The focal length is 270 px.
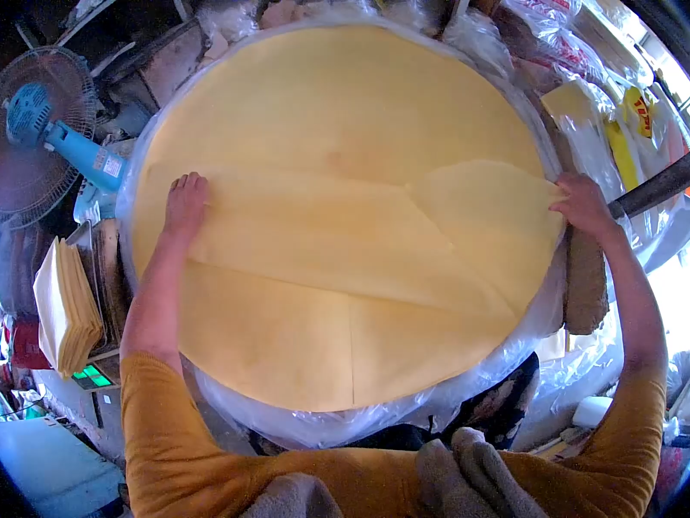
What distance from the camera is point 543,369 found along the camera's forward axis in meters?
0.610

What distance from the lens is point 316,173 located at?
44.0 centimetres

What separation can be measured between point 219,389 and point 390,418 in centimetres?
28.4

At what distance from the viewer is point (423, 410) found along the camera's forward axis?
0.549 meters

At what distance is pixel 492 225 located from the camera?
408 mm

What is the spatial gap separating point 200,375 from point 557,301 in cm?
65.8

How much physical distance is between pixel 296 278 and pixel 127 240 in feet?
1.156

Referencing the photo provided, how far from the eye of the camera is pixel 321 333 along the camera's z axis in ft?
1.298

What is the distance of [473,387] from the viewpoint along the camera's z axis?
0.390 m

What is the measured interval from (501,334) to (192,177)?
58.7 cm

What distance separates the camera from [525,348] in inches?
14.84

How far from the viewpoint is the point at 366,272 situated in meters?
0.410

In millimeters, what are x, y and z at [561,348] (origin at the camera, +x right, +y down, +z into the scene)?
(597, 254, 523)

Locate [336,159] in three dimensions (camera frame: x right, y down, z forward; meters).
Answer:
(-0.016, -0.176, 0.446)

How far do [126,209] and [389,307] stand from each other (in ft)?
1.756

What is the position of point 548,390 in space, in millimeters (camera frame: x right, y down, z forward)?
(689, 455, 623)

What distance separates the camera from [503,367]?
0.383 meters

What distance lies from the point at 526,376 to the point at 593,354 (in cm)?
59.8
